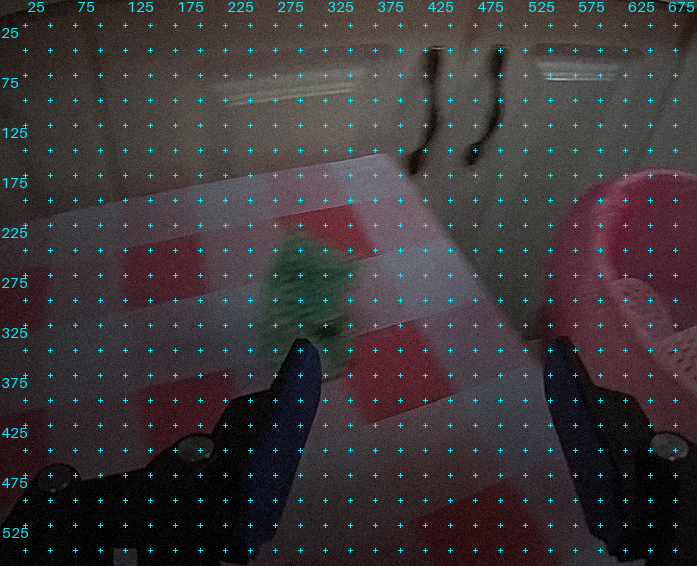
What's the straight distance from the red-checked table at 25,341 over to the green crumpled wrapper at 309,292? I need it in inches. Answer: 7.6
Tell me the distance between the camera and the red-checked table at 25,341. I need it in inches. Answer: 10.7
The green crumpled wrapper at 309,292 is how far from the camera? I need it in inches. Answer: 9.3
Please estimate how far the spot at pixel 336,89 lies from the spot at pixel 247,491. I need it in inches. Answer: 13.8
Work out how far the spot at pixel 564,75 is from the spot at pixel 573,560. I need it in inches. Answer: 16.8
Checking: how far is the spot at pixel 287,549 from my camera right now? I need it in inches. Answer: 8.3
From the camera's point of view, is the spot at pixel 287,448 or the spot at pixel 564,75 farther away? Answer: spot at pixel 564,75
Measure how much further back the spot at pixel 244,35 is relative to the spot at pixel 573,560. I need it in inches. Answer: 4.3
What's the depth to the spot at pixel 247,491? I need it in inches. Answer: 3.1
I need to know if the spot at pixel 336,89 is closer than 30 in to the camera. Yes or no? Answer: Yes
